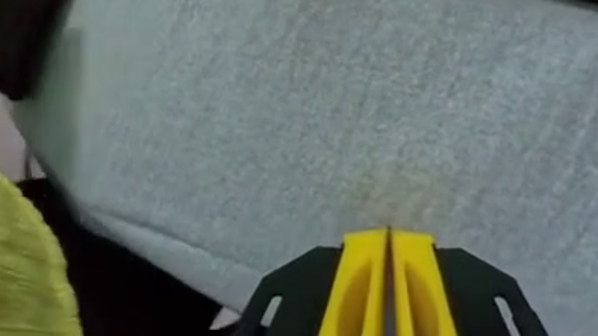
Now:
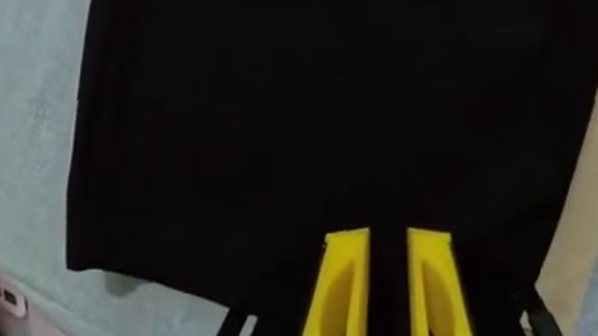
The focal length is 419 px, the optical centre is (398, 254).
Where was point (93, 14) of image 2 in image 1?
out of view
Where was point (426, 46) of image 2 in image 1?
out of view
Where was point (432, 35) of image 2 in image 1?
out of view
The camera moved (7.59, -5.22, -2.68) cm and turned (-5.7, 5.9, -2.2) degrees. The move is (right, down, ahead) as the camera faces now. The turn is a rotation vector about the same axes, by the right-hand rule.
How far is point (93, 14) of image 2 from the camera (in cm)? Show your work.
In image 1: out of view, so can't triangulate
Depth ≈ 12.4 cm
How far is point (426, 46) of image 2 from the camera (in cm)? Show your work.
In image 1: out of view, so can't triangulate
Depth ≈ 12.6 cm
